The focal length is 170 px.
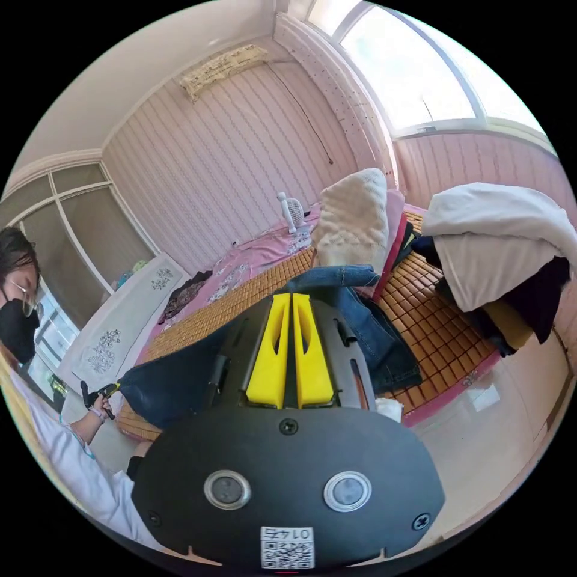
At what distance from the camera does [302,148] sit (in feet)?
4.609

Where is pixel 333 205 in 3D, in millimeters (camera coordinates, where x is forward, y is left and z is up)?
(448, -126, 263)

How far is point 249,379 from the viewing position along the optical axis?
0.064 m

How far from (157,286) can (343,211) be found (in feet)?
6.849

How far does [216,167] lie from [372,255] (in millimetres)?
1975

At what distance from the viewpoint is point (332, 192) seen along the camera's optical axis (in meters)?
0.448

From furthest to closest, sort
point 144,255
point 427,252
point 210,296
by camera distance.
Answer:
point 144,255 → point 210,296 → point 427,252

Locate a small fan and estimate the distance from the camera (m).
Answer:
[293, 211], 1.211 m

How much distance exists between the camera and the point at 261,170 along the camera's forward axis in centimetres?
152.9

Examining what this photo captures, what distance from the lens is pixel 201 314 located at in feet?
3.280

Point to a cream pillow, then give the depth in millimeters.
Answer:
(351, 219), 404 millimeters

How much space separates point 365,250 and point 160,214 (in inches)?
94.46

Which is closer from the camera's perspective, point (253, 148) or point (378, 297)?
point (378, 297)

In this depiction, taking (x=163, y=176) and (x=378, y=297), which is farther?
(x=163, y=176)

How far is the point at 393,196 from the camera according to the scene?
37.2 cm

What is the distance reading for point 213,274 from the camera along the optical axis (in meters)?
1.605

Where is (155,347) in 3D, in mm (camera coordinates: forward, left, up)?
(1043, 1070, -415)

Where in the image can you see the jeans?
(366, 330)

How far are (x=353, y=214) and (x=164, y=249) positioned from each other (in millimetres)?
2470

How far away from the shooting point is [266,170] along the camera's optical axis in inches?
60.34
